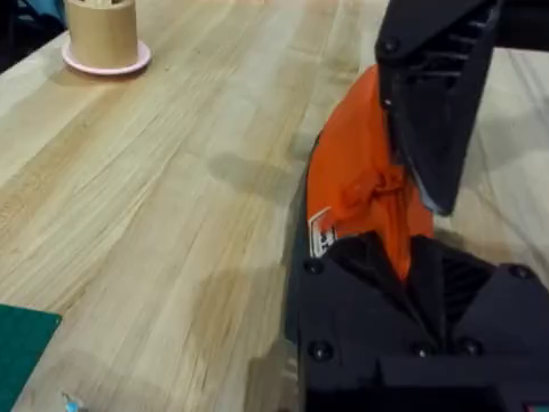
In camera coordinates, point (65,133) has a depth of 33.5 cm.
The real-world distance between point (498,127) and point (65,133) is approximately 42.3 cm.
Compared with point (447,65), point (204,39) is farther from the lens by 33.2 cm.
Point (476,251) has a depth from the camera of 30.8 cm.
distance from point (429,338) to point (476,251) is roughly 20.7 cm
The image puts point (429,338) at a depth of 12.9 cm.
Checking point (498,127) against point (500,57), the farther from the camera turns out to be point (500,57).
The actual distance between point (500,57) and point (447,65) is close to 52.9 cm.
